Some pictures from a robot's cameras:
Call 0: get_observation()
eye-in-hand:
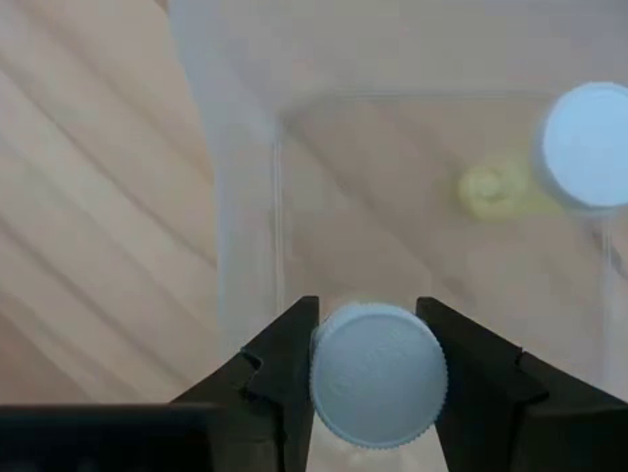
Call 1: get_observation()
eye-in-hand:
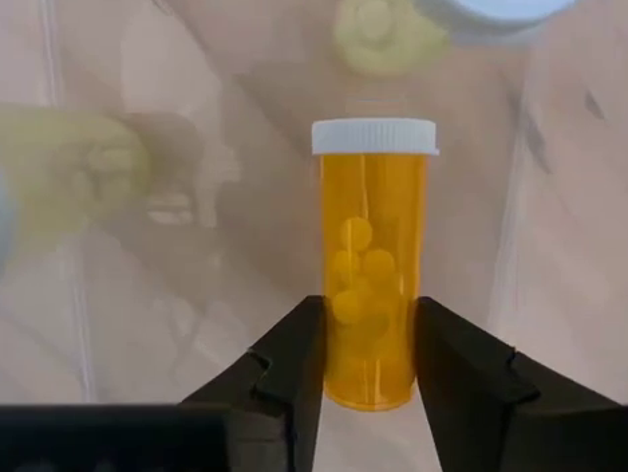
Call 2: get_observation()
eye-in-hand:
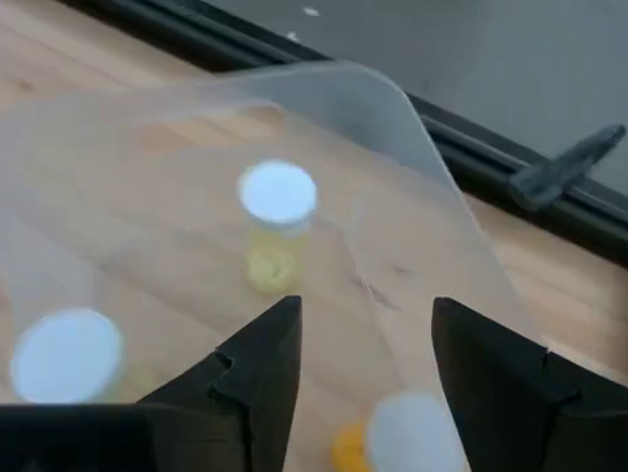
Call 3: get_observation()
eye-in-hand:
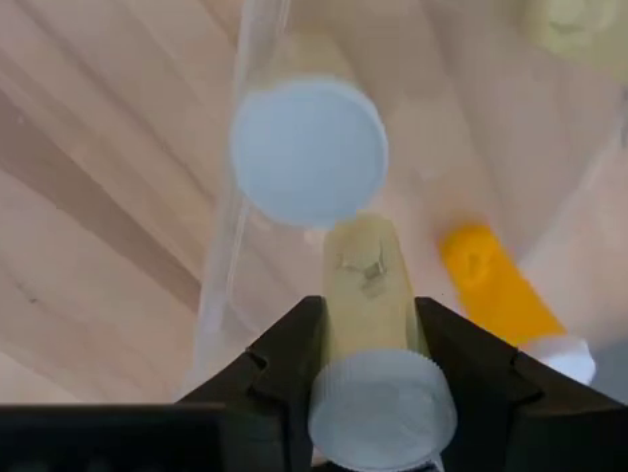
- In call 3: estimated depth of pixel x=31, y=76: 12.6 cm.
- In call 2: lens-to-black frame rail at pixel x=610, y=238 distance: 22.8 cm.
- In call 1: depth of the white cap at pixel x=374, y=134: 8.5 cm.
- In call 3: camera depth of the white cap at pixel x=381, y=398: 7.3 cm.
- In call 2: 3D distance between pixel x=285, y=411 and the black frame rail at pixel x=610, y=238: 22.3 cm.
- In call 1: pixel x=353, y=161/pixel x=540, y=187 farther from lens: Pixel x=540, y=187.
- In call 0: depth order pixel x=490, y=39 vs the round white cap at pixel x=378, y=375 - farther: Pixel x=490, y=39.
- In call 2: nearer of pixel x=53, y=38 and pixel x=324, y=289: Pixel x=324, y=289.
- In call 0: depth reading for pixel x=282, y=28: 15.7 cm.
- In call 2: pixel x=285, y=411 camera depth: 8.5 cm.
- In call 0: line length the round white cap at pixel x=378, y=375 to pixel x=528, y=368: 2.7 cm.
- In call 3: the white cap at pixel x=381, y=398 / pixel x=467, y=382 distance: 1.5 cm.
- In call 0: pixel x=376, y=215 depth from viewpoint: 15.5 cm.
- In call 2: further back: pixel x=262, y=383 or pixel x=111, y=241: Pixel x=111, y=241.
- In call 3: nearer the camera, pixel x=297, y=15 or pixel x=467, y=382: Pixel x=467, y=382.
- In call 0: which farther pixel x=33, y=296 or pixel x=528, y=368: Pixel x=33, y=296.
